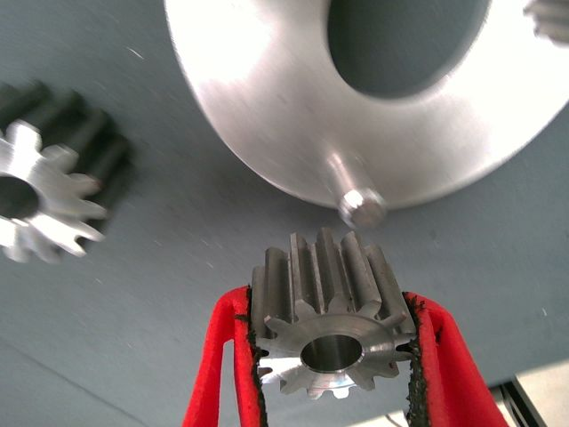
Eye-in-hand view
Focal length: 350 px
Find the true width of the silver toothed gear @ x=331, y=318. The silver toothed gear @ x=331, y=318: about 3.6 centimeters.
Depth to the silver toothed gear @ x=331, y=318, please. 7.8 centimeters or so.
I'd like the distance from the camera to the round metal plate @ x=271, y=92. Somewhere near 11.1 centimeters.
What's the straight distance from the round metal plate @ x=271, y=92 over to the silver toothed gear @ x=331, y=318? approx 7.3 centimeters
